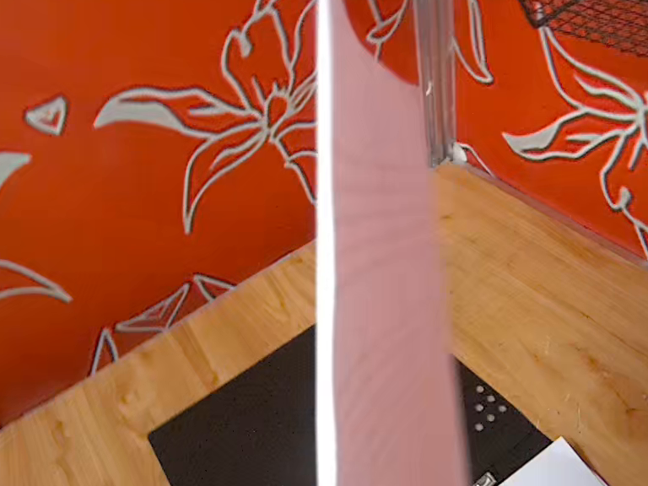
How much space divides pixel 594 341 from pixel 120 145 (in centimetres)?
54.1

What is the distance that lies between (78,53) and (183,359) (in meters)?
0.318

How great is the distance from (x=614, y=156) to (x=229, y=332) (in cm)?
47.8

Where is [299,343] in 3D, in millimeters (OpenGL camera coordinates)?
(-29, -110, -645)

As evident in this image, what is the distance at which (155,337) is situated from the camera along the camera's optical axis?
2.305 feet

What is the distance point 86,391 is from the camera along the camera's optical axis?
657 millimetres

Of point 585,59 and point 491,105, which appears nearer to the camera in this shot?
point 585,59

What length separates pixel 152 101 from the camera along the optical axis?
25.60 inches

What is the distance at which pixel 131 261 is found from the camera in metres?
0.707

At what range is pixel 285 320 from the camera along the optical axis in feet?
2.223

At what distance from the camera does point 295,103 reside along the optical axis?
29.45 inches

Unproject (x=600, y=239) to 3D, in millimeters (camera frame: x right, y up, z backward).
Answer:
(335, 1, -696)

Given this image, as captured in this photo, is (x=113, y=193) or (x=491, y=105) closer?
(x=113, y=193)

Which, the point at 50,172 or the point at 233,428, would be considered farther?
the point at 50,172

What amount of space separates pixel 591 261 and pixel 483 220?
0.144 meters

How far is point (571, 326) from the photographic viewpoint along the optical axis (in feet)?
1.933

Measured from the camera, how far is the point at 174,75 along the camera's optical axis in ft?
2.143
